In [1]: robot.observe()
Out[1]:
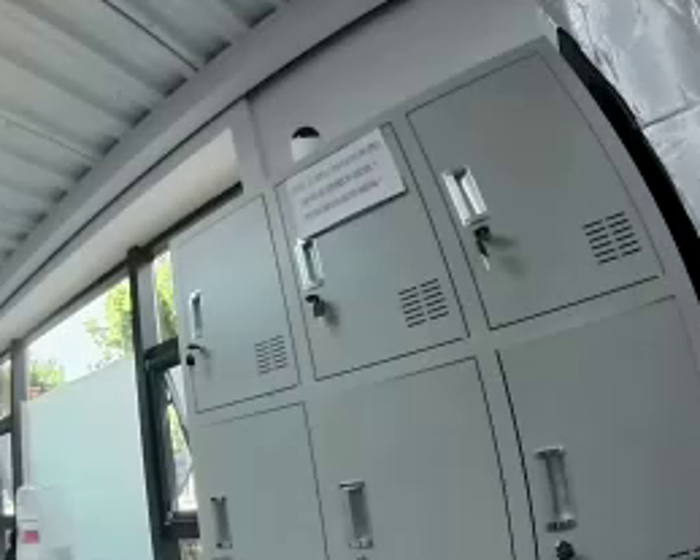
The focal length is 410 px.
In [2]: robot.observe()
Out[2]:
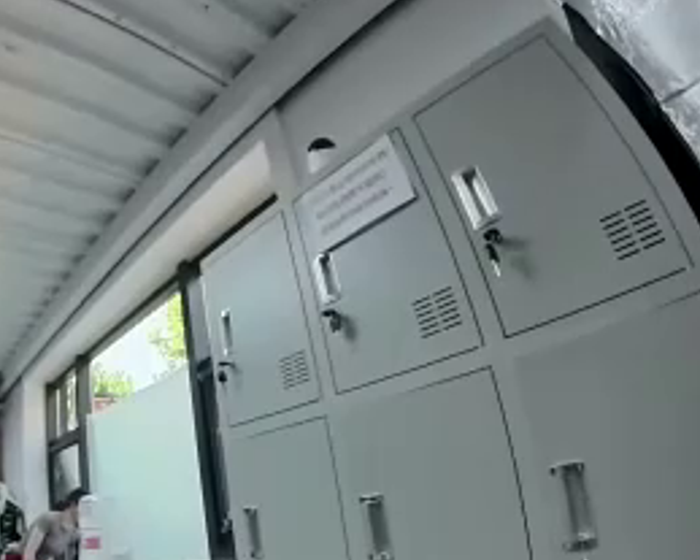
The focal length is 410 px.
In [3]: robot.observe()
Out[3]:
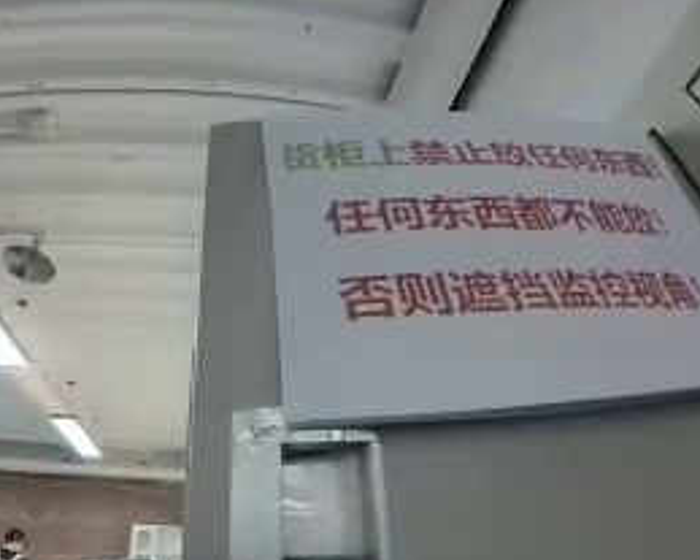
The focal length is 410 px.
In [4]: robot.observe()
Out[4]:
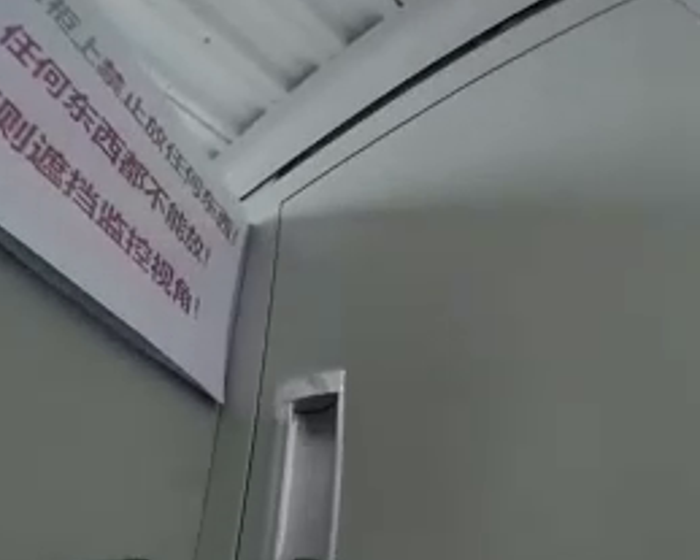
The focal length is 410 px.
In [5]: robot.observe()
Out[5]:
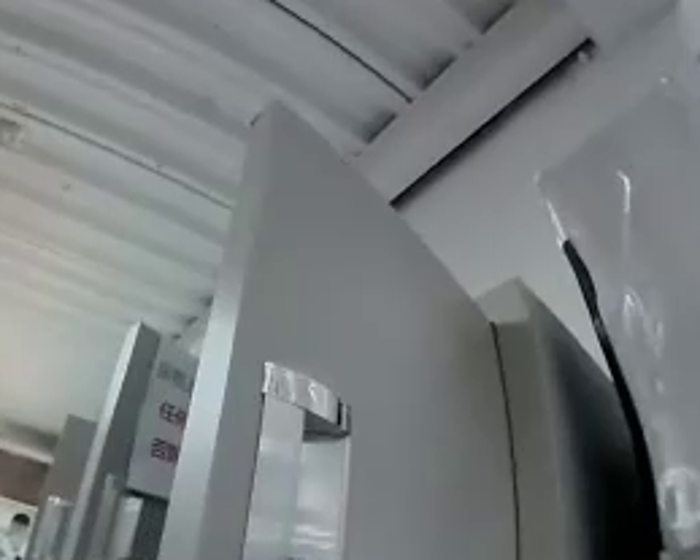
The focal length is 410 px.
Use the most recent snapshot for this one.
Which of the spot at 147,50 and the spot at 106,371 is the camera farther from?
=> The spot at 106,371
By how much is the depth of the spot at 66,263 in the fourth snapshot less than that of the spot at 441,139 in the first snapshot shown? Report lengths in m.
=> 0.612 m
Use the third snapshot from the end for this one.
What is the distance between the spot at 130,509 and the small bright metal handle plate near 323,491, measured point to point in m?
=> Roughly 5.212 m
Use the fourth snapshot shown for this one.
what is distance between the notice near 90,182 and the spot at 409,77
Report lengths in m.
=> Roughly 1.130 m
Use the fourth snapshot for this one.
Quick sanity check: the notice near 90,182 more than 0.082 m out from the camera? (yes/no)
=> Yes
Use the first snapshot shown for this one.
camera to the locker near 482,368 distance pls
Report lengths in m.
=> Roughly 0.603 m
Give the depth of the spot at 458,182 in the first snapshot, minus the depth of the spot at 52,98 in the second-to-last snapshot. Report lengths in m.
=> 0.570 m
